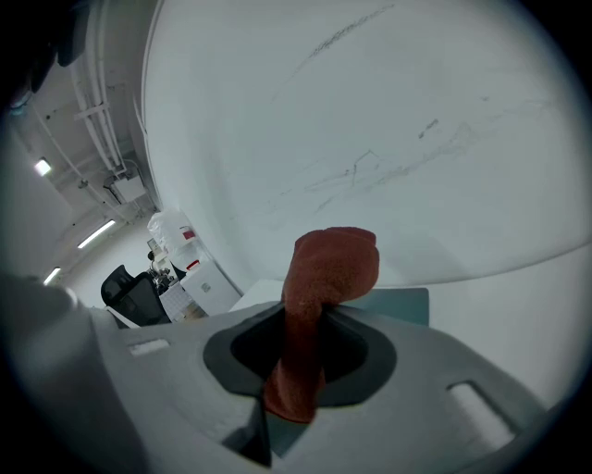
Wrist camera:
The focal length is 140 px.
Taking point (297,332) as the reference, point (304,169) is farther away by 0.094 meters.
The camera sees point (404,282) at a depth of 0.169 meters.
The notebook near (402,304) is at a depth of 0.137 meters.
